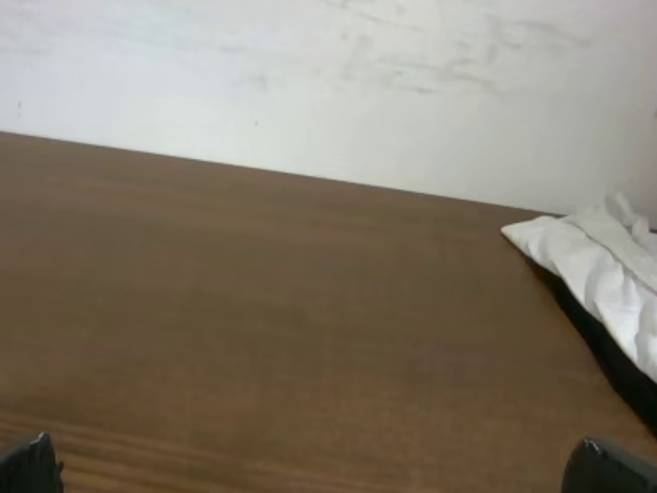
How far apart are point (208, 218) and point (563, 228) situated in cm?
34.6

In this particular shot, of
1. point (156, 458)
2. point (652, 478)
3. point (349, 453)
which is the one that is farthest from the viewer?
point (349, 453)

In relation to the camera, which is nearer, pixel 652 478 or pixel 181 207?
pixel 652 478

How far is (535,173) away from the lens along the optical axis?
2.014 ft

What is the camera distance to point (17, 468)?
0.079m

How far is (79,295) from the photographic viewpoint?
384 mm

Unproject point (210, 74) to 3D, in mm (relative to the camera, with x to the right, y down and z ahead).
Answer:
(-124, -180, 572)

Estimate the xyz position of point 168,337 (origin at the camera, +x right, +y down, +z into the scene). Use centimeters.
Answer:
(-10.7, 6.1, 35.9)

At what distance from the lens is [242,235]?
0.489m

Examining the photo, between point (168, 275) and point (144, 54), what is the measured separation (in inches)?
10.77

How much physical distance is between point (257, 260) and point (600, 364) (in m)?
0.276

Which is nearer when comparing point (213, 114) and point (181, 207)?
point (181, 207)

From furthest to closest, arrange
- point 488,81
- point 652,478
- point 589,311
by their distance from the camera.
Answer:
point 488,81, point 589,311, point 652,478

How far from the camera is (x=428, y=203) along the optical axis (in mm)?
606

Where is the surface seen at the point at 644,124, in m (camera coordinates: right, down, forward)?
(0.331, -0.127, 0.582)

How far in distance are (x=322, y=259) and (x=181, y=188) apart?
0.178m

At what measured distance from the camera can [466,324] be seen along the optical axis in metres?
0.422

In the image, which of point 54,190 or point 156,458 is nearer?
point 156,458

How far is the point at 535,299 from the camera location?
0.468m

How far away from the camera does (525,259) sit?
52.9 centimetres

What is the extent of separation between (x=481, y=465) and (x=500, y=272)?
0.748ft

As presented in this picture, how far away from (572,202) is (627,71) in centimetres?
14.6

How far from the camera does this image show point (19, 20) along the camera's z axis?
1.808 feet
